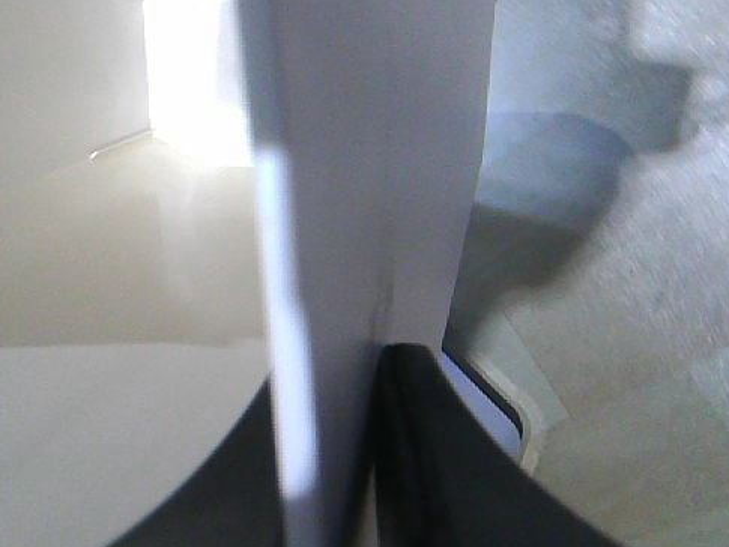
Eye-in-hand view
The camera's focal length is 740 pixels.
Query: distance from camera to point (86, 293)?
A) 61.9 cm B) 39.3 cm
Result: B)
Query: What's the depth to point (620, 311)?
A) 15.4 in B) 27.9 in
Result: B)
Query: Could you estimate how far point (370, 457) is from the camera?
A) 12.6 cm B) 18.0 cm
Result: A)
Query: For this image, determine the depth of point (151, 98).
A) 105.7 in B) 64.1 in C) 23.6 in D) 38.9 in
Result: C)
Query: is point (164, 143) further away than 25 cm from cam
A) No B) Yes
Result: B)
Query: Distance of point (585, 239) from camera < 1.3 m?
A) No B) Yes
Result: B)
